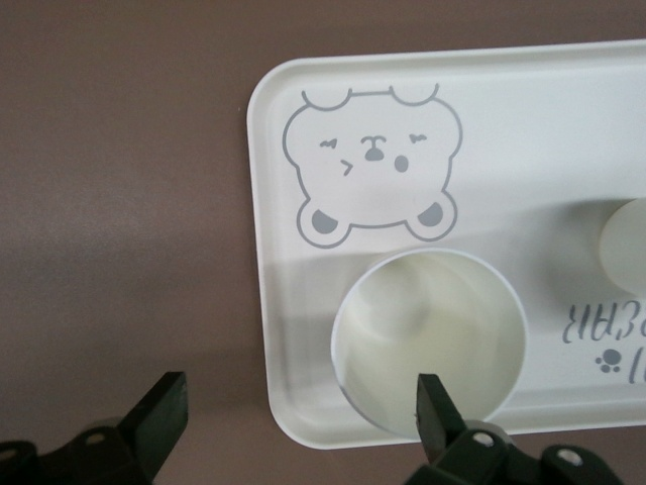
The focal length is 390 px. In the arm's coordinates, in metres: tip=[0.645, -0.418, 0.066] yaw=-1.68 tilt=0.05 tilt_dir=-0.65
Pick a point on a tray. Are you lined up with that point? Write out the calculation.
Tray: pixel (526, 135)
Going straight down, the gripper lands at: (306, 346)
Offset right in the picture ≈ 0.131 m
Offset up in the picture ≈ 0.122 m
Picture right, in the arm's axes = (cos(yaw), sin(yaw)) = (cos(-1.68), sin(-1.68)) = (-0.109, -0.994)
Picture up, in the arm's axes = (-sin(yaw), cos(yaw)) = (0.994, -0.109)
Move = offset right * picture right + offset up * picture up = 0.131 * (-0.109, -0.994) + 0.122 * (0.994, -0.109) = (0.107, -0.144) m
New position = tip + move = (0.645, -0.418) + (0.107, -0.144) = (0.752, -0.562) m
Distance to move = sqrt(0.107^2 + (-0.144)^2) = 0.179 m
Lined up (within 0.02 m)? 0.179 >= 0.02, so no
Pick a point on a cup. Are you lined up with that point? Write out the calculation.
Cup: pixel (622, 243)
Going straight down, the gripper lands at: (306, 346)
Offset right in the picture ≈ 0.177 m
Offset up in the picture ≈ 0.060 m
Picture right, in the arm's axes = (cos(yaw), sin(yaw)) = (cos(-1.68), sin(-1.68)) = (-0.109, -0.994)
Picture up, in the arm's axes = (-sin(yaw), cos(yaw)) = (0.994, -0.109)
Move = offset right * picture right + offset up * picture up = 0.177 * (-0.109, -0.994) + 0.060 * (0.994, -0.109) = (0.040, -0.182) m
New position = tip + move = (0.645, -0.418) + (0.040, -0.182) = (0.685, -0.600) m
Distance to move = sqrt(0.040^2 + (-0.182)^2) = 0.186 m
Lined up (within 0.02 m)? 0.186 >= 0.02, so no
